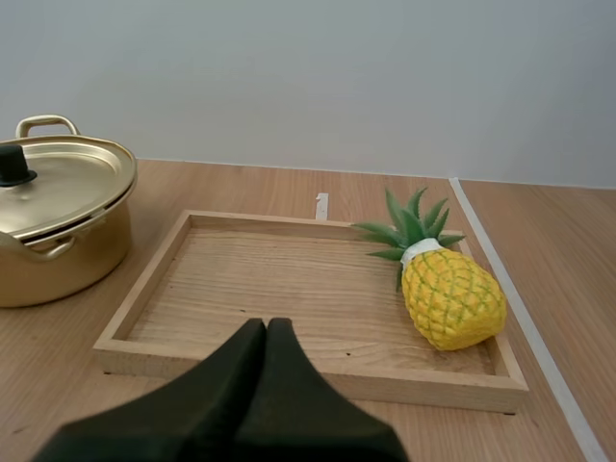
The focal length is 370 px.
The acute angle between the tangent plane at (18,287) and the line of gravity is 12°.
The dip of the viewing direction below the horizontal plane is 36°.
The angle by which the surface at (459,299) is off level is 39°.
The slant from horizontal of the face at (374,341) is 1°.
